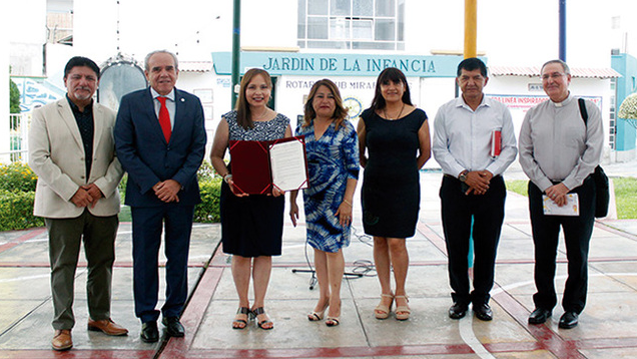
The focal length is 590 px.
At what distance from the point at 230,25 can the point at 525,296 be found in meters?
15.3

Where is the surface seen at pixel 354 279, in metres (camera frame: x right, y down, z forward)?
(0.35, 0.98, 5.77)

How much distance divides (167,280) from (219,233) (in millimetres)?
3801

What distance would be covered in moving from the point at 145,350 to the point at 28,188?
6.31m

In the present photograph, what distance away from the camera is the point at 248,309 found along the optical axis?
4.55 metres

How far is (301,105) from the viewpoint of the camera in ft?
62.5

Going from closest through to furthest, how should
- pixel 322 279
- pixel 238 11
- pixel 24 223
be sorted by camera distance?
pixel 322 279, pixel 238 11, pixel 24 223

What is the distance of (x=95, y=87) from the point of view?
13.7ft

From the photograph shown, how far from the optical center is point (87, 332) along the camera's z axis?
4.31 metres

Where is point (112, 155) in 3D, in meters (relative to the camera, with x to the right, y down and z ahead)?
(-1.50, -0.17, 4.26)

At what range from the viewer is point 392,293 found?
4.79m

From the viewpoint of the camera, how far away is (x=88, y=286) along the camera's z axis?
4.29 m

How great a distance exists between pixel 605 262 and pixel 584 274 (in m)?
2.26

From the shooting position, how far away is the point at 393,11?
787 inches

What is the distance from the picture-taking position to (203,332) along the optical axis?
433 cm

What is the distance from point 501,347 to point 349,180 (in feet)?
5.23

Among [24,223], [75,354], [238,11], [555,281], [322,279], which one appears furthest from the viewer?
[24,223]

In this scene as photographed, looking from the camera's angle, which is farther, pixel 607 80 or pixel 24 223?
pixel 607 80

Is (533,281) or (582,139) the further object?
(533,281)

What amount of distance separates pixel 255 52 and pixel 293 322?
1512 cm

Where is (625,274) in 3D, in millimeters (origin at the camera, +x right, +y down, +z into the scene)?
(3106, 958, 5937)

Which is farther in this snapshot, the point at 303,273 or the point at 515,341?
the point at 303,273

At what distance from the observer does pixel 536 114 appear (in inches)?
179
